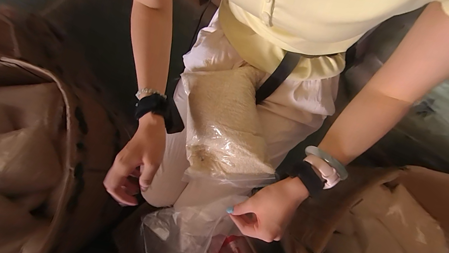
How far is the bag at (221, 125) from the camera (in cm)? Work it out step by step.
Endpoints: (245, 65), (245, 185)
True span ~ 25.6 cm
Span in the image = 185 - 65 = 120 px
Focal length ~ 200 px
Distance = focal length * true span / span in the image = 200 * 25.6 / 120 = 42.7 cm
